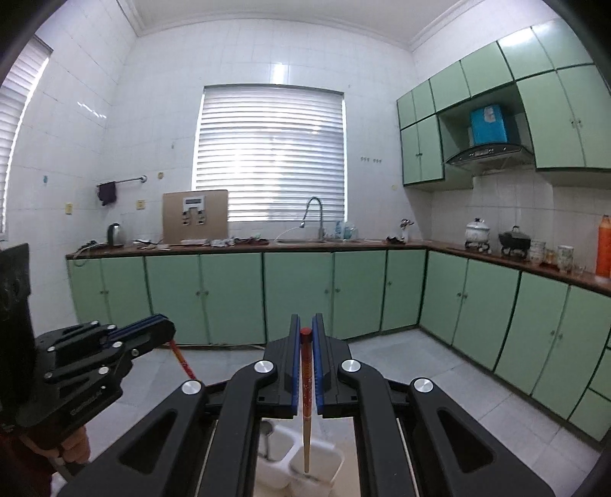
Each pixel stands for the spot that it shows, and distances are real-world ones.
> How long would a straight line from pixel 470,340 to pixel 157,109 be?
about 331 centimeters
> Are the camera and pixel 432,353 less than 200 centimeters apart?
yes
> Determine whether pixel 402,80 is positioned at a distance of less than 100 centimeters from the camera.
no
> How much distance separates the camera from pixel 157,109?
about 159 centimeters
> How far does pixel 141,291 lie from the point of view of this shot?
about 138 centimeters
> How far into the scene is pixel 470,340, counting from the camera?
about 129 centimeters
